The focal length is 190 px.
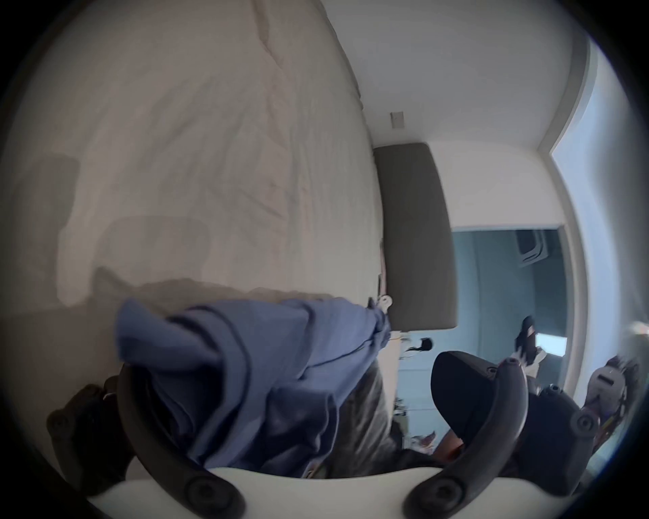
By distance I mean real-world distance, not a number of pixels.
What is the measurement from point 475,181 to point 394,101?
89.4 cm

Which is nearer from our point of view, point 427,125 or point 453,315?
point 453,315

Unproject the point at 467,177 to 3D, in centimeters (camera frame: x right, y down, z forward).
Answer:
(116.6, -67.5, 119.3)

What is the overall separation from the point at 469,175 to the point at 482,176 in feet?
0.443

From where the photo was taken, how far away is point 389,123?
123.1 centimetres

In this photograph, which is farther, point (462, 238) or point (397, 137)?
point (462, 238)

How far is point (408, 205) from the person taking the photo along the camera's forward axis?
1.268 m

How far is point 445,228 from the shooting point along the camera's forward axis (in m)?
1.143

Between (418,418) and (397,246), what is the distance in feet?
14.233

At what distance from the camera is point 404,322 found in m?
1.116

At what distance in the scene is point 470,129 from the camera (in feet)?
3.514

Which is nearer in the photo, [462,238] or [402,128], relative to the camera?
[402,128]

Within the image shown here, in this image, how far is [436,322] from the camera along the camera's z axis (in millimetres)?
1042

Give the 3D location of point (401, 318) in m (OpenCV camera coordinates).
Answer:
(0.485, 0.368, 1.128)

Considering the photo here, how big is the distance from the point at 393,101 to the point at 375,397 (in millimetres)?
1675

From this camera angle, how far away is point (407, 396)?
3.236 metres

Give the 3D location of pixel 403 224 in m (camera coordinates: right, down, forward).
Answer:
(0.549, -0.250, 1.254)

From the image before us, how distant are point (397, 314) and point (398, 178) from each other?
1.006m

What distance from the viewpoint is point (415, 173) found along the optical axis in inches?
51.08

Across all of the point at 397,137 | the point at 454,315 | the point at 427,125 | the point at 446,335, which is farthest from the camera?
the point at 446,335

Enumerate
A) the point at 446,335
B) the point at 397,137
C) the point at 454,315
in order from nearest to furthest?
the point at 454,315, the point at 397,137, the point at 446,335

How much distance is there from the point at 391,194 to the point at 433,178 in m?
0.369

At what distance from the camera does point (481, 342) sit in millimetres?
2956
